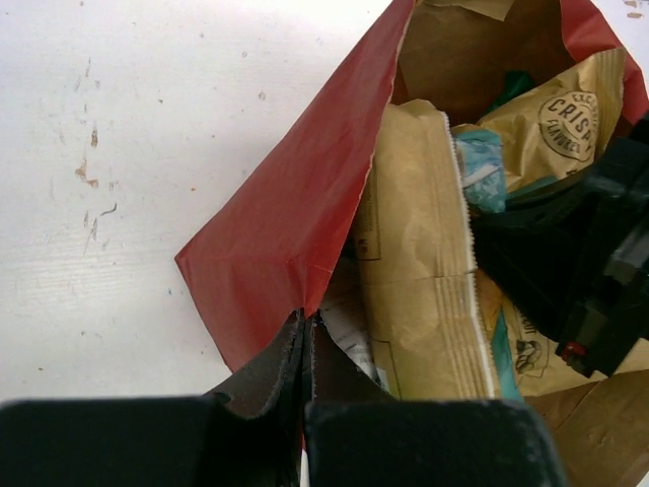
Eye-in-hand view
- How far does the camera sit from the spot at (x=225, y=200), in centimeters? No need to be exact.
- Around 38 cm
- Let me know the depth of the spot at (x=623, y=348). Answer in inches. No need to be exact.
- Around 6 in
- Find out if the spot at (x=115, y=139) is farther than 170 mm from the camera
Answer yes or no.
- Yes
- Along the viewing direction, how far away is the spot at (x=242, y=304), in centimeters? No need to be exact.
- Around 21 cm
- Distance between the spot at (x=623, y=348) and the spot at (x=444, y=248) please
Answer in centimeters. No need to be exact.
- Around 7 cm
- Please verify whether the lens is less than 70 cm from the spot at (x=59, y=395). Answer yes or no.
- Yes
